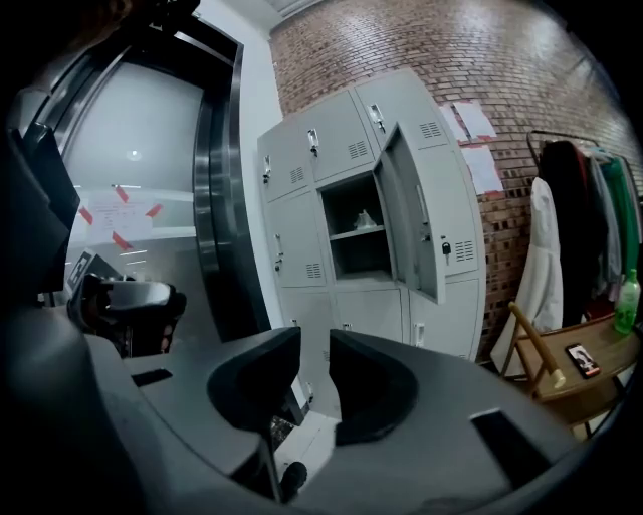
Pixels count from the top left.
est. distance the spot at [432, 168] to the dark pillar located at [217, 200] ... 97.7 cm
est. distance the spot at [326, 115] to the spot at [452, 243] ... 75.7 cm
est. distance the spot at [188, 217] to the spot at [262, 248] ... 43.0 cm
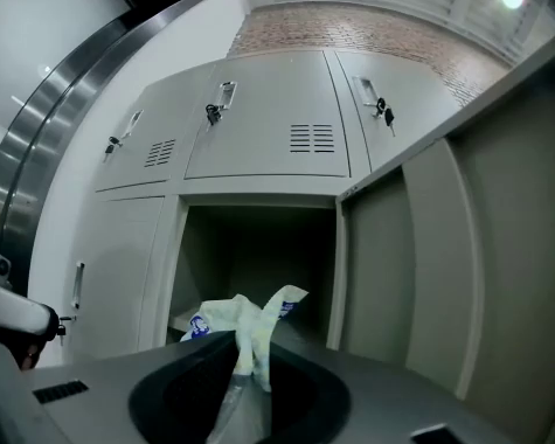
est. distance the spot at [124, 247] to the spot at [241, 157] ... 26.3 cm
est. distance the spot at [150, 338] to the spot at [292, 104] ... 47.0 cm
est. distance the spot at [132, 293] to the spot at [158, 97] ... 54.0 cm
